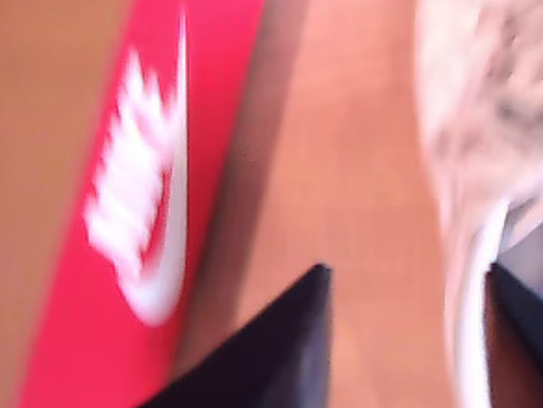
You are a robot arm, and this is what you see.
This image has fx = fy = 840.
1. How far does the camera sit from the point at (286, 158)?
35.8 cm
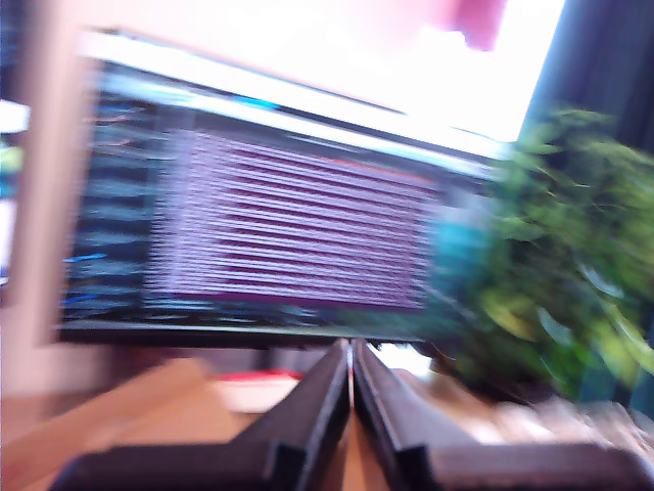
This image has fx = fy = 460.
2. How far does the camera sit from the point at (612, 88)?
72.9 cm
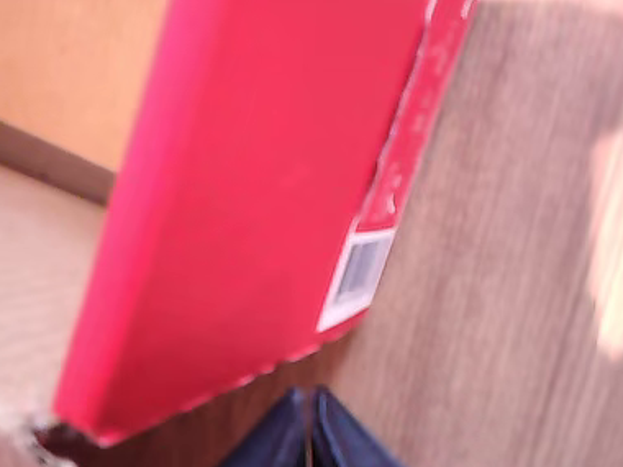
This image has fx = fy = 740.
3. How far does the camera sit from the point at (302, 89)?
9.4 cm
